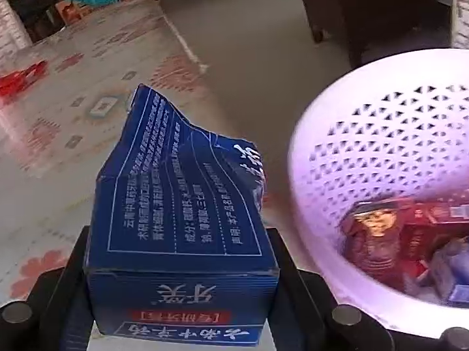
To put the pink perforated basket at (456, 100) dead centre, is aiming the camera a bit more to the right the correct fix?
Yes.

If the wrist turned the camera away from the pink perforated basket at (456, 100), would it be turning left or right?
Left.

